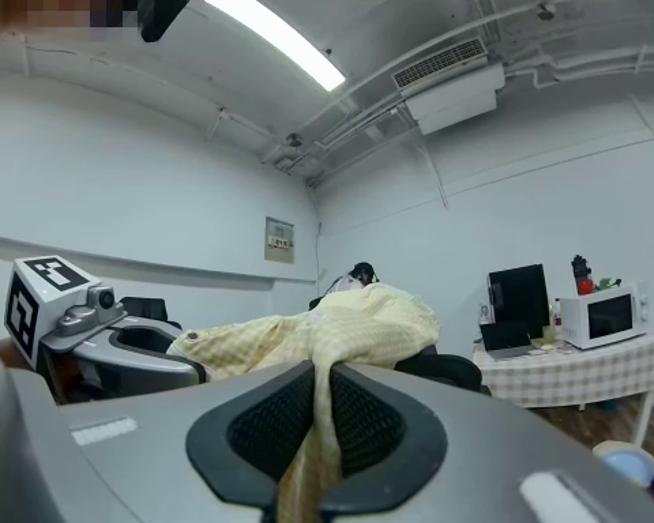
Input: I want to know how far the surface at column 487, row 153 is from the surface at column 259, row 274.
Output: 283.7 centimeters
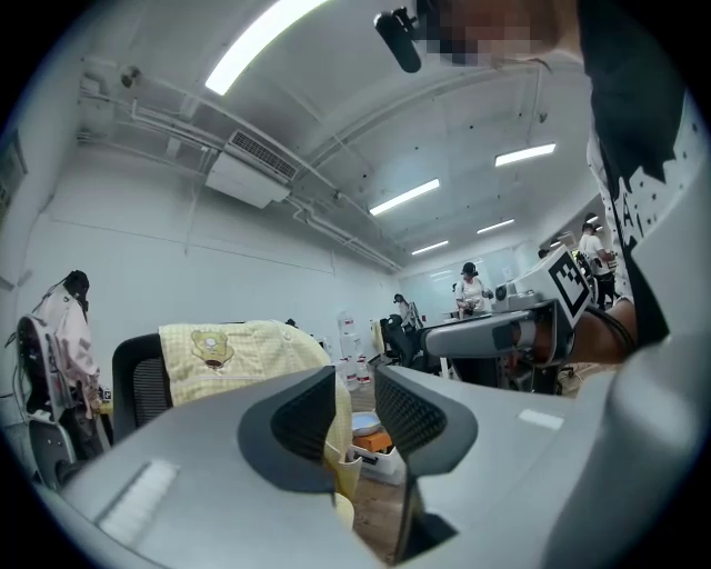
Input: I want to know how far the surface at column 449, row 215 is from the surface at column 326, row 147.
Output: 417.8 centimeters
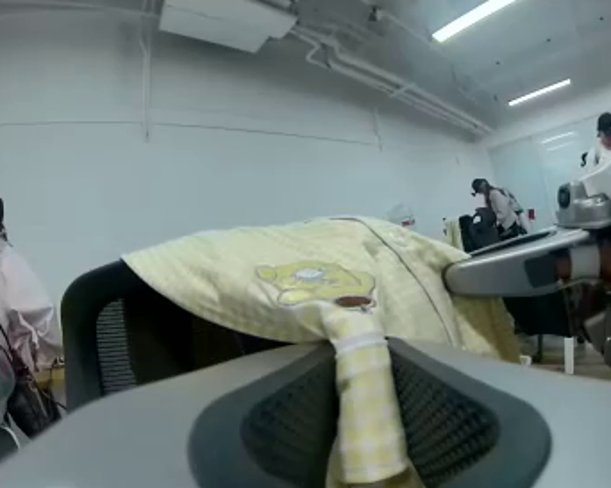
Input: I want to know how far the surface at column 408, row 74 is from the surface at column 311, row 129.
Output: 196.0 centimeters
